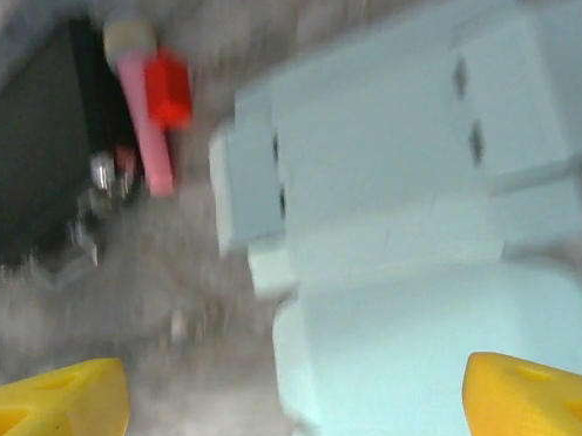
**Any idea how far pixel 86,208 is from pixel 143,434? In centimeters, please.**
approximately 22.1 cm

**What's the range from the camera to pixel 494,408? In centimeters, please.**
approximately 8.2 cm

**Depth comparison between pixel 86,208 and pixel 38,421: which is farther?**
pixel 86,208

**Which of pixel 507,144 or pixel 143,434 is the shorter distance from the camera?**
pixel 507,144

**how far between pixel 494,408 and pixel 231,352
In centimeters, please.**
approximately 32.3 cm

**How far back from the lens is pixel 231,352? In centimeters, please.**
approximately 38.3 cm

